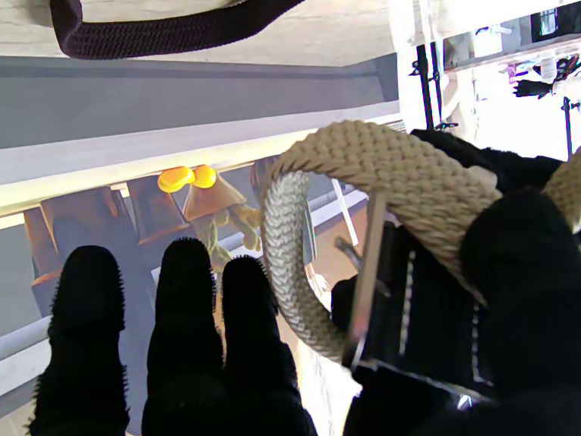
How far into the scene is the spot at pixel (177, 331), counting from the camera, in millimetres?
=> Around 98 mm
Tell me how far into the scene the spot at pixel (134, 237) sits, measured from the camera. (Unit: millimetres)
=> Around 443 mm
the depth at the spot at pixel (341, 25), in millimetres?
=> Around 549 mm
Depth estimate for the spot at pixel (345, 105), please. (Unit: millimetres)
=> Around 920 mm
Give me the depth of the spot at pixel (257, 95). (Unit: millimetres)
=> Around 680 mm
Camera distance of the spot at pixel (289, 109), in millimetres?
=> Around 744 mm
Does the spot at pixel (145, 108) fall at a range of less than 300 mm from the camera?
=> No
